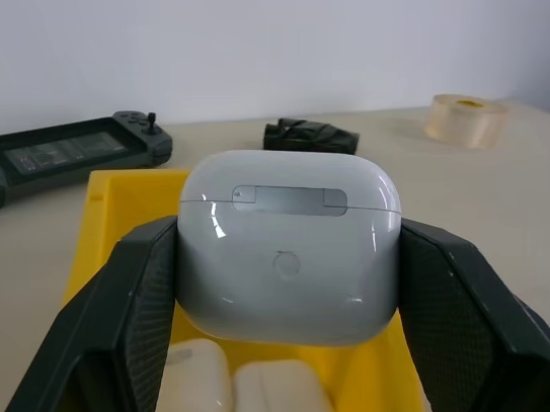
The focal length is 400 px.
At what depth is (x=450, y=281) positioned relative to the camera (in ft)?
0.231

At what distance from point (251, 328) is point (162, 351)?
2.0cm

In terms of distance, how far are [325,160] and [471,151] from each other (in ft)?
1.832

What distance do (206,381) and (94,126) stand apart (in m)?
0.366

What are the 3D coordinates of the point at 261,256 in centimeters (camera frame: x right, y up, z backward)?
(-0.3, -1.1, -8.7)

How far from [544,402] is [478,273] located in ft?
0.066

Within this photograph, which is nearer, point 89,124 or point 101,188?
point 101,188

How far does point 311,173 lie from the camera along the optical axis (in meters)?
0.094

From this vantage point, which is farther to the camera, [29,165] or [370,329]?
[29,165]

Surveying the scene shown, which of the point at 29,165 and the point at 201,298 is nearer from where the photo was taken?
the point at 201,298

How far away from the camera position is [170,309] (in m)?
0.087

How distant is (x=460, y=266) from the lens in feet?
0.231

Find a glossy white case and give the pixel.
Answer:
(289, 258)

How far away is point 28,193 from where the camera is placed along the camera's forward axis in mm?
352

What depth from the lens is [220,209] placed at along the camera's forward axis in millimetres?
89

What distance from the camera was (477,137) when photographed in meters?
0.586

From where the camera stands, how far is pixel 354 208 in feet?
0.294

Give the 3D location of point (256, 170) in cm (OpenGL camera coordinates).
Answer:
(-0.4, 0.8, -9.4)
